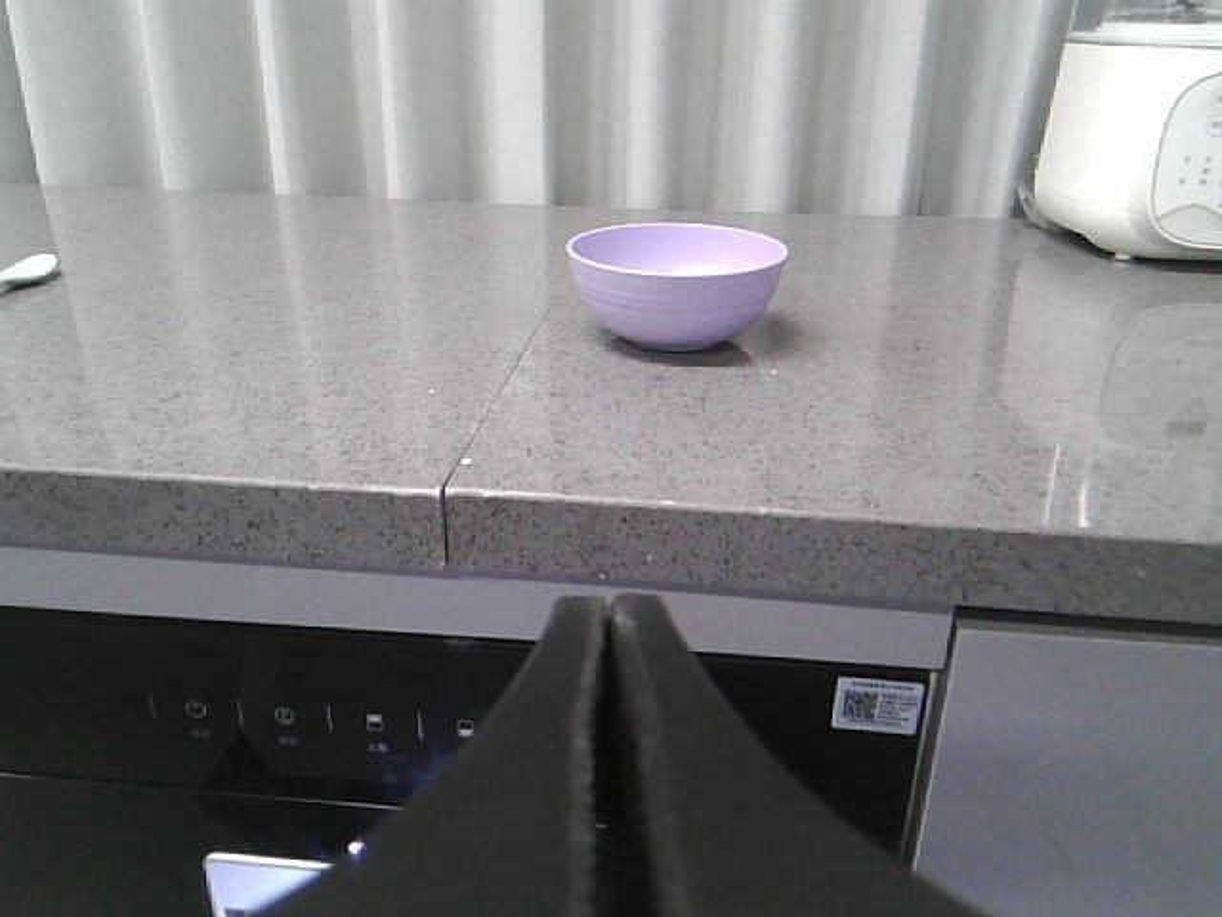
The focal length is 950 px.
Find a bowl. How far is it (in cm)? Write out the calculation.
Location: (663, 285)
Endpoints: (577, 286), (776, 286)
Size in the image = 776 - 577 = 199 px
Physical size: about 11.5 cm
Distance from the camera = focal length * physical size / size in the image = 950 * 11.5 / 199 = 54.9 cm
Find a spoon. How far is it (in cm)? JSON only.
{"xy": [35, 268], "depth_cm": 69.4}
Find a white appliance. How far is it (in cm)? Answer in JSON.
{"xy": [1131, 157], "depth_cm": 74.1}
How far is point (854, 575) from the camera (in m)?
0.401
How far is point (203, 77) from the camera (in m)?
1.013
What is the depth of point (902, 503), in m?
0.403
